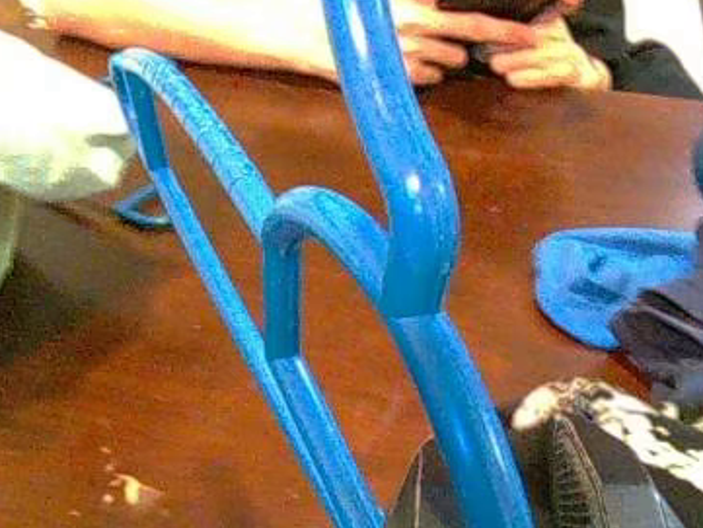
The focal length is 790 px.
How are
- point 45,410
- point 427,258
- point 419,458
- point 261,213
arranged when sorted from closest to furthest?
point 427,258 < point 419,458 < point 261,213 < point 45,410

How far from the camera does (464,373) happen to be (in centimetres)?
7.2

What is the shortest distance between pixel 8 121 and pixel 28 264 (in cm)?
10.5

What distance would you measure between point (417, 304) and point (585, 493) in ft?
0.103

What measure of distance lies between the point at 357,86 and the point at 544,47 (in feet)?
1.803

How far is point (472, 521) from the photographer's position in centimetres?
7.2

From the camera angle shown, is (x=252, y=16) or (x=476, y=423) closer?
(x=476, y=423)

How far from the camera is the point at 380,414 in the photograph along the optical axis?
13.20 inches

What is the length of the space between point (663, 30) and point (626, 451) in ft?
3.123

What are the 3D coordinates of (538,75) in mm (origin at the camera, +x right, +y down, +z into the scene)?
(139, -140, 587)

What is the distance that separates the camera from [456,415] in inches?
2.80

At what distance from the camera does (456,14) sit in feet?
1.832

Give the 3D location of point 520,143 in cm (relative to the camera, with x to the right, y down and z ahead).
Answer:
(11.4, -8.1, 53.1)

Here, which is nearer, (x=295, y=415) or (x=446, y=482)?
(x=446, y=482)

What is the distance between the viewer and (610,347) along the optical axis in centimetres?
36.3

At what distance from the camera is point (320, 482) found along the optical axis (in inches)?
5.17

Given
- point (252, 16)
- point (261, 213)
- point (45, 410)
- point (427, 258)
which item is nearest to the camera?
point (427, 258)

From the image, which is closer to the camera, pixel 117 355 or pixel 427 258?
pixel 427 258

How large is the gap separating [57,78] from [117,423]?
167 mm

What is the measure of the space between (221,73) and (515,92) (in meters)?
0.229

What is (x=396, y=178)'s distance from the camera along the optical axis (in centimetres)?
6.7

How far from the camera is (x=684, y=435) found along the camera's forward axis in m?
0.190

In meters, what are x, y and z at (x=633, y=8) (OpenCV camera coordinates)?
(0.321, -0.290, 0.891)
